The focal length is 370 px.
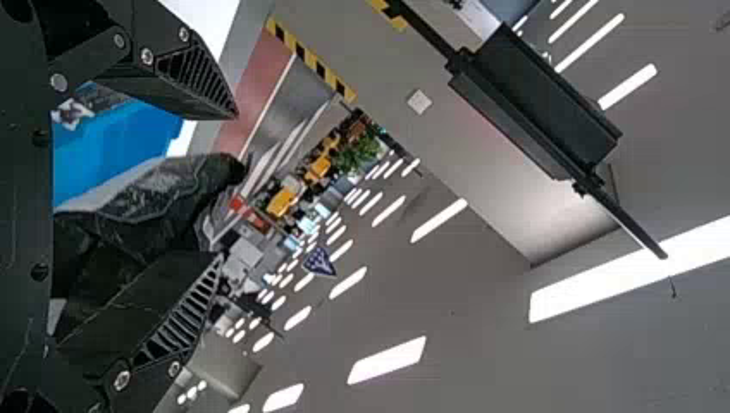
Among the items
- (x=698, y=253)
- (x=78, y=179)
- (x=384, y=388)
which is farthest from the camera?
(x=384, y=388)

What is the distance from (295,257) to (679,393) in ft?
28.926

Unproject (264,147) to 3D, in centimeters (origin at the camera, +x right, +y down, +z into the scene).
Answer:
(-145.6, -83.6, 536.1)

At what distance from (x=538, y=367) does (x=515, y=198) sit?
111.2 centimetres

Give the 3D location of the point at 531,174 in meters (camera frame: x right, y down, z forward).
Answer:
(1.115, -0.205, 2.503)

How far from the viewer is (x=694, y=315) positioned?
1.662m

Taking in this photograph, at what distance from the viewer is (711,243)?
1.844 m

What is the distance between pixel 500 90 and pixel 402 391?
2.546 metres

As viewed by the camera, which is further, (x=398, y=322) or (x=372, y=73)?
(x=398, y=322)

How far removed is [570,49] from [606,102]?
2906 millimetres

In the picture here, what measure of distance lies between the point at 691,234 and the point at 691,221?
0.151 meters

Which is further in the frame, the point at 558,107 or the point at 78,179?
the point at 558,107

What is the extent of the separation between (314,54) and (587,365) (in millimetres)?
2508

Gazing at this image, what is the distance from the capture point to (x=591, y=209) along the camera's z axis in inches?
97.67

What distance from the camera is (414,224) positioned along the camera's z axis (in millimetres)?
6145

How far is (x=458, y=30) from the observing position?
8.611 feet

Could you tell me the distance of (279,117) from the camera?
16.135 ft

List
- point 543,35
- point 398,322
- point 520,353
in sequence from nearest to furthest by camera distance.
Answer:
point 520,353, point 398,322, point 543,35

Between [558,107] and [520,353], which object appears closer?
[558,107]

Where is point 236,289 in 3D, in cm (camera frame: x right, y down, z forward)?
(-316.5, 209.2, 914.1)

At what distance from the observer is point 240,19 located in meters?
2.277

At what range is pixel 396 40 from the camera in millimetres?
2329

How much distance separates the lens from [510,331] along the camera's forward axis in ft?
8.448
